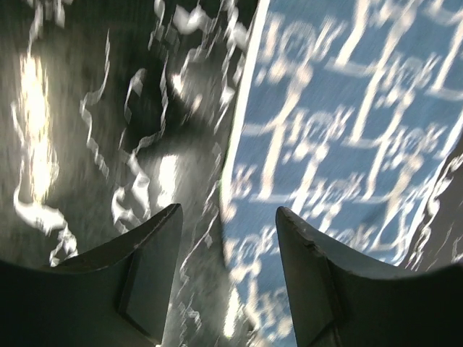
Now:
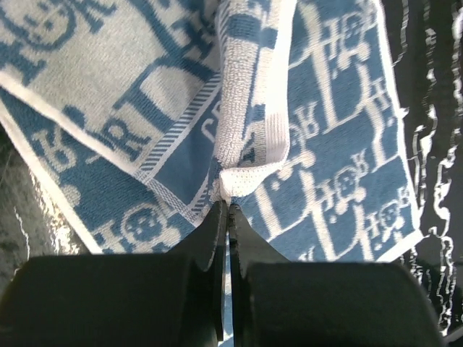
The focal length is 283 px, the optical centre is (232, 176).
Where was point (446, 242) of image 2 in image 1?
[425, 232]
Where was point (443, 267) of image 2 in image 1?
[414, 253]
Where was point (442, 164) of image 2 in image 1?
[452, 161]
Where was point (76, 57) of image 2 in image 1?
out of view
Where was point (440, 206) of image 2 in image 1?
[435, 198]
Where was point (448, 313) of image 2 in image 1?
hidden
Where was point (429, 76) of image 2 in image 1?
out of view
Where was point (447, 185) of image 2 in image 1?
[448, 182]
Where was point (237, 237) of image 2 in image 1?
on the gripper
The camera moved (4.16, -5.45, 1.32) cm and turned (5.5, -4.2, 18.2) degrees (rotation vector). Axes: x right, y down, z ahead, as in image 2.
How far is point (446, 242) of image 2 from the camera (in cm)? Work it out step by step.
Same point in image 1: (425, 232)
Lens distortion: small
With the camera's turn undone = (425, 232) rotated by (-5.5, 4.2, -18.2) degrees = (473, 193)
Disparity in y = 193 - 242 = -49 px
Pixels from centre = 193 - 176 = 17 px
Depth = (focal length × move down - pixels from centre × move ahead) / disparity = (283 × (-5.45) - 17 × 1.32) / (-49) = (-1542.35 - 22.44) / (-49) = -1564.79 / (-49) = 31.9 cm
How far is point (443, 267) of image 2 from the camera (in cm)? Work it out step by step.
Same point in image 1: (414, 253)
Lens distortion: small
With the camera's turn undone = (414, 253) rotated by (-5.5, 4.2, -18.2) degrees = (470, 218)
Disparity in y = 218 - 267 = -49 px
Pixels from centre = 218 - 176 = 42 px
Depth = (focal length × move down - pixels from centre × move ahead) / disparity = (283 × (-5.45) - 42 × 1.32) / (-49) = (-1542.35 - 55.44) / (-49) = -1597.79 / (-49) = 32.6 cm
